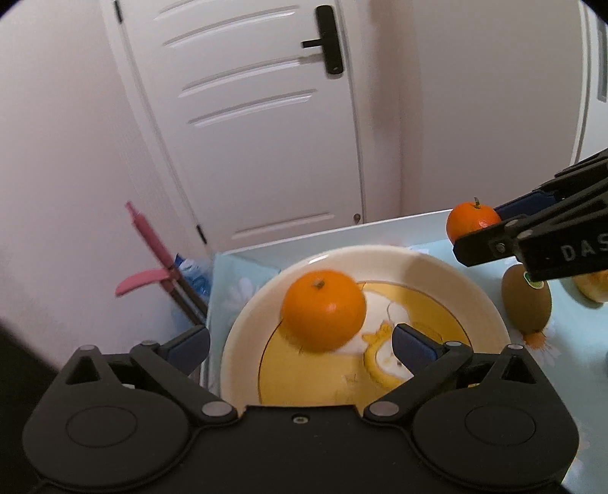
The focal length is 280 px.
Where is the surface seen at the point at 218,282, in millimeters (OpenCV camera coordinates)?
(-68, 16, 226)

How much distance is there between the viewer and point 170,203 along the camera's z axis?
1.12 metres

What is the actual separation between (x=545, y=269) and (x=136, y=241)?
0.99 m

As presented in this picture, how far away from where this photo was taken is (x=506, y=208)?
146mm

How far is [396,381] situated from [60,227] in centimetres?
72.2

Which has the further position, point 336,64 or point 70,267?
point 336,64

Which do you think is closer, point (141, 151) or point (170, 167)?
point (141, 151)

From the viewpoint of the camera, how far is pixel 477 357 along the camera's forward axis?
0.269 ft

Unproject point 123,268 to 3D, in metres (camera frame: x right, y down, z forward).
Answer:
(-0.537, 0.018, 0.739)

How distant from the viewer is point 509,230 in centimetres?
10.5

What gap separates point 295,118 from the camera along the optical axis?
0.97 m

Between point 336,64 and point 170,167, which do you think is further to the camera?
point 170,167

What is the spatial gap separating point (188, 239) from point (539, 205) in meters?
1.31

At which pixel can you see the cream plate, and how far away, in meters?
(448, 274), 0.206 meters

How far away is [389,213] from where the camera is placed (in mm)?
1320

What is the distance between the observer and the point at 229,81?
0.84 meters

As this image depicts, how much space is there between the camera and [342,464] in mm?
44

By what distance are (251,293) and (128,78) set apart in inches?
41.35
